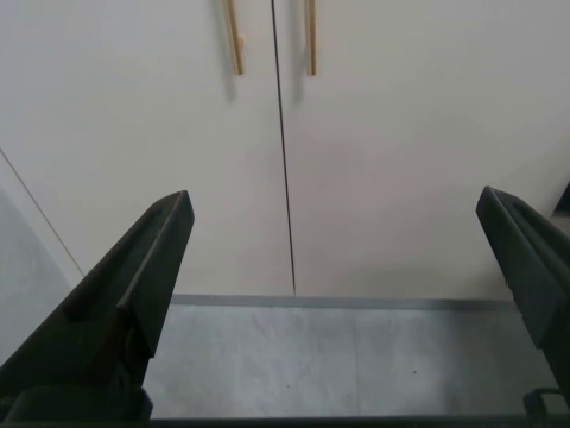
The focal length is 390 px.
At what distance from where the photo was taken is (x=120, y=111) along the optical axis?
50.8 centimetres

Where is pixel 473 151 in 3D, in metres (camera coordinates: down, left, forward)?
(-0.086, -0.259, 0.515)

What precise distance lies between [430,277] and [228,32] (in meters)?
0.544

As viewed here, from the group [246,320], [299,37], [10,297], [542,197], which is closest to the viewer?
[299,37]

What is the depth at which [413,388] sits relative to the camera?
744 millimetres

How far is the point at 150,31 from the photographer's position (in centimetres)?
43.7

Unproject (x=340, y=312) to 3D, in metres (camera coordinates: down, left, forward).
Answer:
(0.222, -0.126, 0.866)

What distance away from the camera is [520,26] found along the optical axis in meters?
0.402

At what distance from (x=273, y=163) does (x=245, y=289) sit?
312 mm

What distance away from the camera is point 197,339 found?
2.795 ft

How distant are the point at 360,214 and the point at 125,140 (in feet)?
1.173

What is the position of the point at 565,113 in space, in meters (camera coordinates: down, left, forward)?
(-0.127, -0.356, 0.465)

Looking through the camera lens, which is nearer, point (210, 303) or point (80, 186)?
point (80, 186)

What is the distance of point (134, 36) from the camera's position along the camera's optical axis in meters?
0.441

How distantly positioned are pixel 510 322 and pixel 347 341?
36.3 centimetres

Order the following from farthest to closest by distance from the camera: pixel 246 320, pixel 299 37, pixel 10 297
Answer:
pixel 246 320 → pixel 10 297 → pixel 299 37

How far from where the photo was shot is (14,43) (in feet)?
1.497

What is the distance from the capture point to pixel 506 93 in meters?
0.455

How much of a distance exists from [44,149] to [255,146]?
0.295 metres

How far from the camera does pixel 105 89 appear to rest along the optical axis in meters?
0.489

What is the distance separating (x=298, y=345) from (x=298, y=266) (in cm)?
21.7

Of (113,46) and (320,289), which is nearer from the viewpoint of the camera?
(113,46)

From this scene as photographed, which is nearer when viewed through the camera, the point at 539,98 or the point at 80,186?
the point at 539,98
